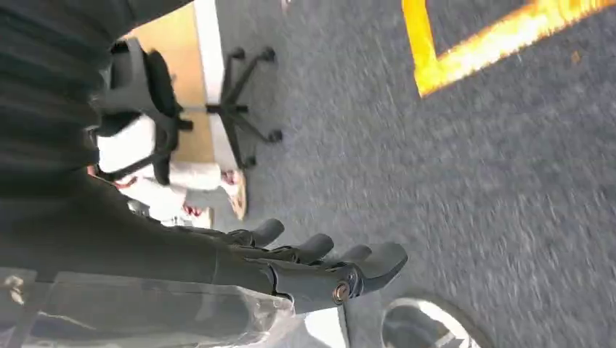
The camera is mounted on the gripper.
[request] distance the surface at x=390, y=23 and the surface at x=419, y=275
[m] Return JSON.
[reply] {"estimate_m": 0.64}
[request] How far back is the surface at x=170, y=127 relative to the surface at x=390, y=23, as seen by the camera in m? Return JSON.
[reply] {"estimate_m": 0.46}
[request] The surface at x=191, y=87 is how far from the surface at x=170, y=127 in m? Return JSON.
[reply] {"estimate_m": 0.70}
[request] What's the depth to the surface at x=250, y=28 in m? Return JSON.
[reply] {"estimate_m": 1.52}
